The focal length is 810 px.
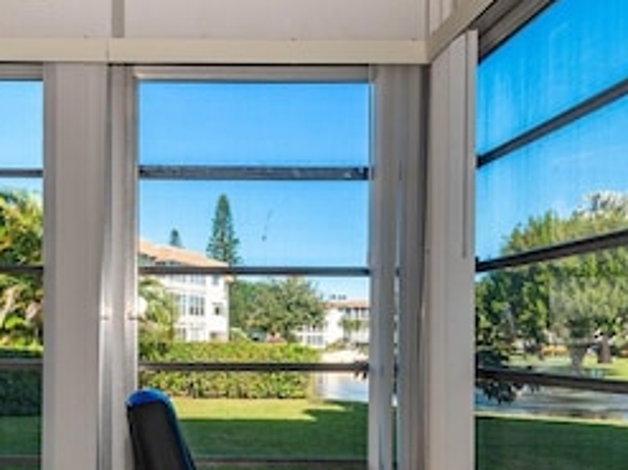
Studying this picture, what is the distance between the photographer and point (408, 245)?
357 centimetres

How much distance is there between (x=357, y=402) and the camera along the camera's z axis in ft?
11.9

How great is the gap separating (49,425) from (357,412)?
4.40ft

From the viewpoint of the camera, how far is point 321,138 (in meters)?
3.72

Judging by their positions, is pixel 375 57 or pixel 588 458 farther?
pixel 375 57

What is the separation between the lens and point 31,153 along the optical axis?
343cm

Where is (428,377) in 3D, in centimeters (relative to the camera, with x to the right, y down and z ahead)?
(46, 60, 352)

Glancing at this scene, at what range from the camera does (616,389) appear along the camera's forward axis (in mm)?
2619

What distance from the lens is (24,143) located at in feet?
11.3

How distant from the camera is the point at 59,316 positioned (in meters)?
3.27

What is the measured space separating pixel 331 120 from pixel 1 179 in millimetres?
1468

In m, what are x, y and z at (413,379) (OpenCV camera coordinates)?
(0.40, 0.62, 3.53)

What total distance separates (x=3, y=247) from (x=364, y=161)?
1.62 meters

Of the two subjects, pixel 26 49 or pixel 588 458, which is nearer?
pixel 588 458

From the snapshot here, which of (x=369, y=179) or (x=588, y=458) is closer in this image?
(x=588, y=458)

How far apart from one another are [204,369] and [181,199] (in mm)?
753

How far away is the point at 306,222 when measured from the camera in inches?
145

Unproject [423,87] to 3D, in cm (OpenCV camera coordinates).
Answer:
(43, -60, 370)

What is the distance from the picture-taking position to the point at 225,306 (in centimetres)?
357

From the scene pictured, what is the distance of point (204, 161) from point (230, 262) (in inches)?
18.0

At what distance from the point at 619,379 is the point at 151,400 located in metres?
1.51
